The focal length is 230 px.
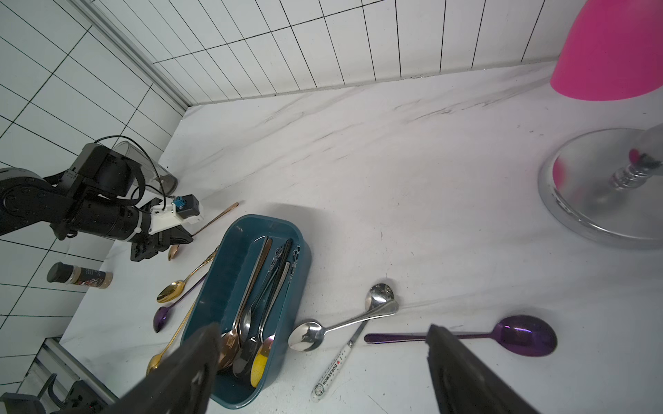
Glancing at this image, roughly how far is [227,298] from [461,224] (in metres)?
0.408

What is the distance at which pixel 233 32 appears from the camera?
0.541 metres

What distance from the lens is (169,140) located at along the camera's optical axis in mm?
807

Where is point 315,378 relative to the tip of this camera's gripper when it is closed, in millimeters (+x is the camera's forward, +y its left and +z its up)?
(235, 10, -177)

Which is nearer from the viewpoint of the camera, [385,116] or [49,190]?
[49,190]

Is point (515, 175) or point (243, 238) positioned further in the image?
point (243, 238)

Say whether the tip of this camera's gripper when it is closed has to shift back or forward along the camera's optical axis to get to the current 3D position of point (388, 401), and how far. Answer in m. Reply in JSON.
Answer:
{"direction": "forward", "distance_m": 0.195}

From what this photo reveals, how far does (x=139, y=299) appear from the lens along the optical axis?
52.2 centimetres

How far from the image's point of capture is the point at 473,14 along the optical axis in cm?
38.4

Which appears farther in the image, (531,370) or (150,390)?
(531,370)

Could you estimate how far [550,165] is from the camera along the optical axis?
31.3 centimetres

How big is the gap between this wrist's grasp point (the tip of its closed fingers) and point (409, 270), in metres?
0.279

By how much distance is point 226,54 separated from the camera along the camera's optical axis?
60.0 cm

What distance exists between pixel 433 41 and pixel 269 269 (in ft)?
1.644

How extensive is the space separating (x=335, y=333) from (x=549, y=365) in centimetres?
24.7

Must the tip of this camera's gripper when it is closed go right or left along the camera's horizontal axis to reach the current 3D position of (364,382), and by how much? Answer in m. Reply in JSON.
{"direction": "right", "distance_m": 0.056}

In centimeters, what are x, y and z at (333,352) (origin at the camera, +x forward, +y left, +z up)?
(33.5, -1.6, -19.6)

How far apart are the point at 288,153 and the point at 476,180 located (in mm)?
369

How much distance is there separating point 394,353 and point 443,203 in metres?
0.216

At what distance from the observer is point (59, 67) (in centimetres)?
55.9

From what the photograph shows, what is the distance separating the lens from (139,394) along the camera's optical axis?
6.1cm

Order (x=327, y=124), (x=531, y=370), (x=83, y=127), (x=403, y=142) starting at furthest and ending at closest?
(x=83, y=127) > (x=327, y=124) > (x=403, y=142) > (x=531, y=370)

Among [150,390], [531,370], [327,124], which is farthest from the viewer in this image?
[327,124]

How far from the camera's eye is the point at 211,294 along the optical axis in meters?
0.395

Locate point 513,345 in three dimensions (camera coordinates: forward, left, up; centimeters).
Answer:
(25.8, -21.4, -14.4)

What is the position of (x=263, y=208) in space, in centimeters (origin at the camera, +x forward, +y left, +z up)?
(49.4, 12.4, -0.3)

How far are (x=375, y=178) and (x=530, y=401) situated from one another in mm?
324
